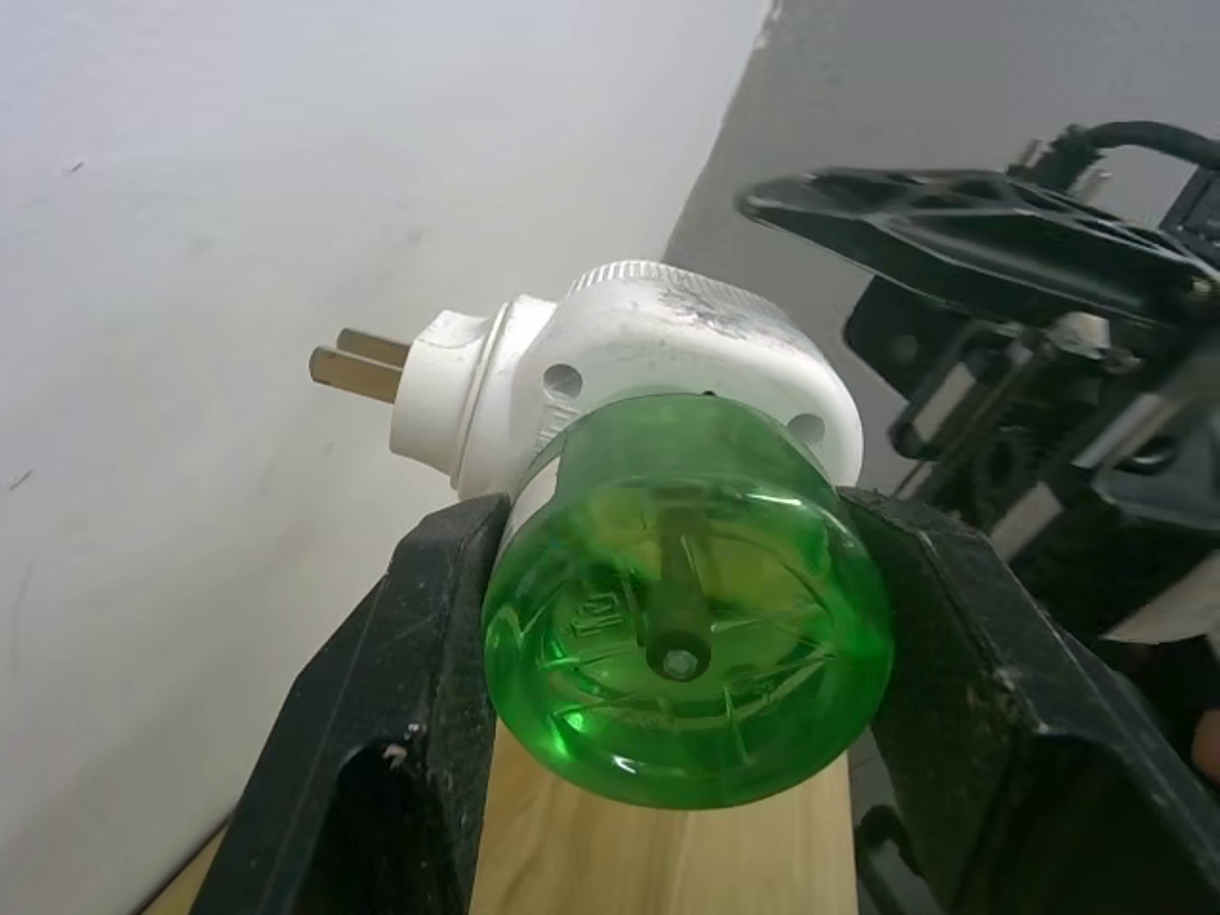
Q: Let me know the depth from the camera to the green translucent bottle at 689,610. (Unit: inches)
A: Maybe 3.0 in.
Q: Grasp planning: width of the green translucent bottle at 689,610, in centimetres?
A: Probably around 3.9 cm.
